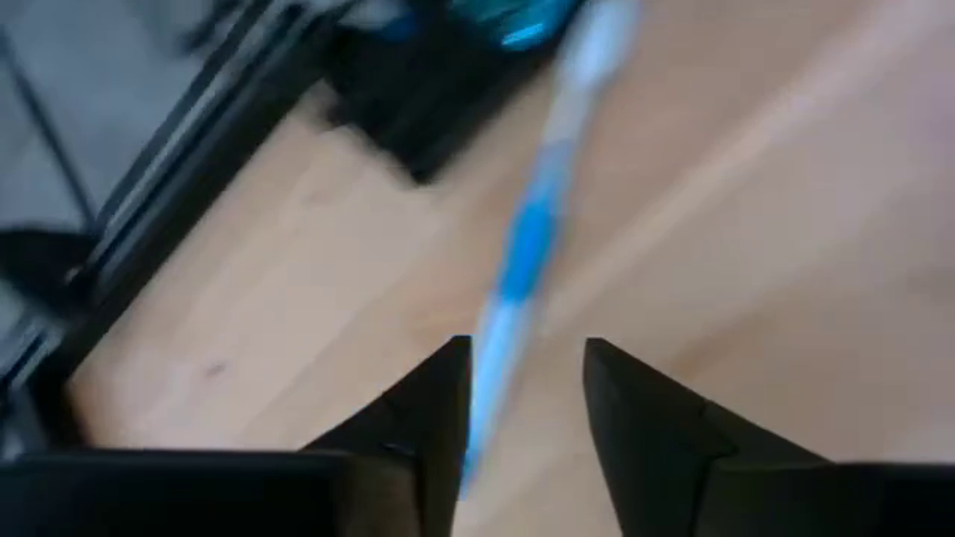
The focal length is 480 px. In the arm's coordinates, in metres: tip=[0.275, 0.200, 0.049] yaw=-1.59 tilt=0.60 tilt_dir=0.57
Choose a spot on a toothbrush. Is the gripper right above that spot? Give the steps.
Toothbrush: at (594, 51)
Spot straight below the gripper: (574, 352)
Error right in the picture ≈ 0.011 m
Error up in the picture ≈ 0.105 m
Picture right, in the arm's axes = (cos(yaw), sin(yaw)) = (cos(-1.59), sin(-1.59)) = (-0.019, -1.000)
Picture up, in the arm's axes = (-sin(yaw), cos(yaw)) = (1.000, -0.019)
Move = error right × picture right + error up × picture up = 0.011 × (-0.019, -1.000) + 0.105 × (1.000, -0.019) = (0.105, -0.013) m
Goal = tip + move = (0.275, 0.200) + (0.105, -0.013) = (0.380, 0.187) m
Distance to move = √(0.105² + (-0.013)²) = 0.106 m
Lined up (within 0.02 m)? 0.106 ≥ 0.02, so no
